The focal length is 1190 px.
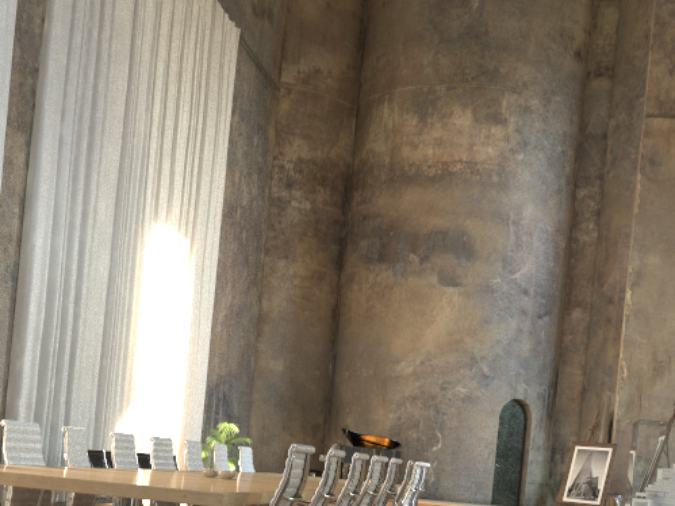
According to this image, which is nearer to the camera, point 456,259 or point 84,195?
point 84,195

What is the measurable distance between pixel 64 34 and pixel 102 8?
134cm

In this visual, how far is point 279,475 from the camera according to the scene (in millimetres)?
11687

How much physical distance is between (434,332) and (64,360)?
439 inches

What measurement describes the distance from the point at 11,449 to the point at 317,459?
1994cm

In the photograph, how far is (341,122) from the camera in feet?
90.7

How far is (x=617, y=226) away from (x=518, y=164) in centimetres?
250

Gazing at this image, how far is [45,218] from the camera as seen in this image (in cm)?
1489

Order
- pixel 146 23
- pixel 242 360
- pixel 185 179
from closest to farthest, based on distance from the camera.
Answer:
pixel 146 23, pixel 185 179, pixel 242 360

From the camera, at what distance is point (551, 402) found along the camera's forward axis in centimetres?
2593

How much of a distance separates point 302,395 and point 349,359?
1.34 m

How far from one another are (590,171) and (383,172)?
4611 millimetres

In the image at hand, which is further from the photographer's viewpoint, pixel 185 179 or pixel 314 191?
pixel 314 191

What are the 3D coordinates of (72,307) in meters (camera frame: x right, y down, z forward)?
(-3.51, 0.72, 15.79)

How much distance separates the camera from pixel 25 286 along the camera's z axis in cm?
1448

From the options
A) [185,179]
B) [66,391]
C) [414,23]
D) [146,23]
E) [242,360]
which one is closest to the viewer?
[66,391]

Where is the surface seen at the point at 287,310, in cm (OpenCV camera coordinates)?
(-109, 126, 2626)

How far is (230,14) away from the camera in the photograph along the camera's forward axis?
23.0 meters

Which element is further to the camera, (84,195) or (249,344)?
(249,344)

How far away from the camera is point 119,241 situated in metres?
17.2

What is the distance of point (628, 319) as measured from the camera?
18.0 metres

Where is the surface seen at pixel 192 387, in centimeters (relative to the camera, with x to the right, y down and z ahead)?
(-256, 236, 2096)

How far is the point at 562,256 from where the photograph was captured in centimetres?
2635
